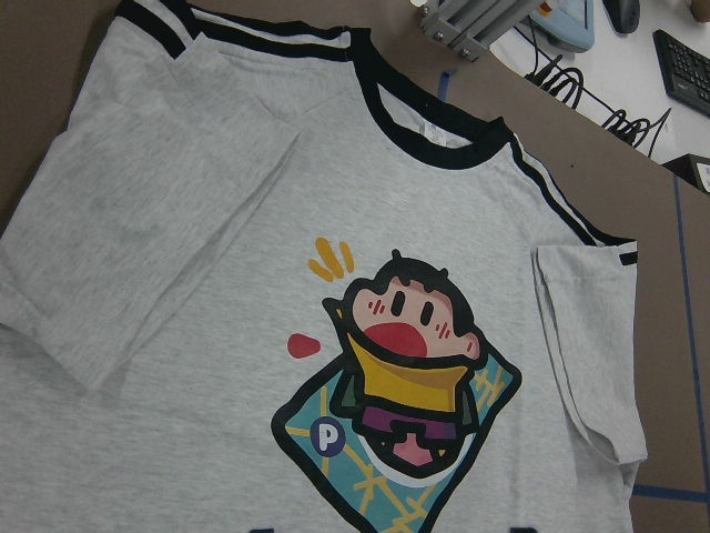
Along the viewing direction, how far away is the surface at <395, 327>?
[A] 38.5 cm
[B] 26.2 cm
[C] 56.4 cm
[A]
So which is further, the surface at <343, 92> or the surface at <291, 410>?
[A] the surface at <343, 92>
[B] the surface at <291, 410>
[A]
The surface at <42, 89> nearer to the lens than the surface at <388, 221>?
[A] Yes
[B] No
[A]
Give the depth of the surface at <392, 177> relative to the camera.
[A] 82.2 cm
[B] 161.6 cm
[C] 317.4 cm
[D] 41.8 cm
[D]
What distance is the surface at <452, 441> from the camera at?
[A] 38.6 cm
[B] 21.8 cm
[C] 120.7 cm
[D] 68.3 cm
[A]
